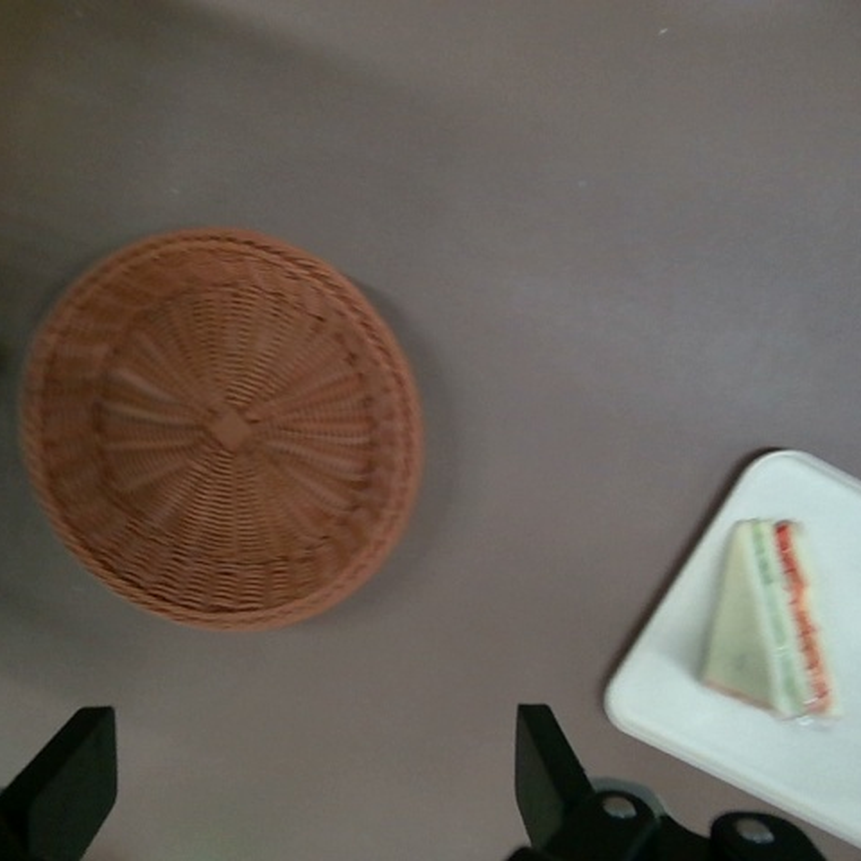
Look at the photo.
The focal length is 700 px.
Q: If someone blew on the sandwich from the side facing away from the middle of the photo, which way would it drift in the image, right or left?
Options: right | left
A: left
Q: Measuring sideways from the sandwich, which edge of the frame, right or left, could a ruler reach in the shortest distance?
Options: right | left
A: right
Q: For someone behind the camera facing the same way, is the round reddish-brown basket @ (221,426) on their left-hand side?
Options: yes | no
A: yes
